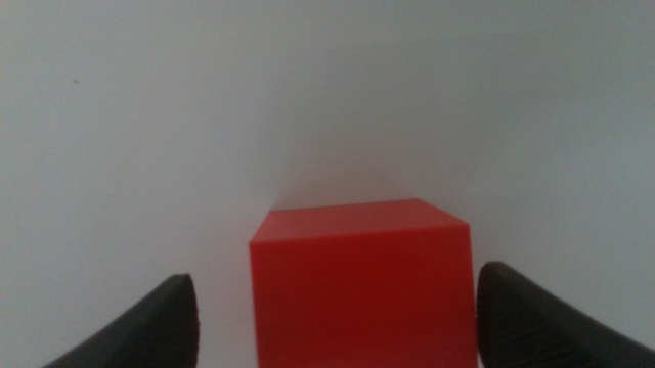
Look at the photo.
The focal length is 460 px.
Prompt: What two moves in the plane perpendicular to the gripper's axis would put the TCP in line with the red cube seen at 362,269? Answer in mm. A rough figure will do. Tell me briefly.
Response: 5mm right and 12mm up in the end effector's frame.

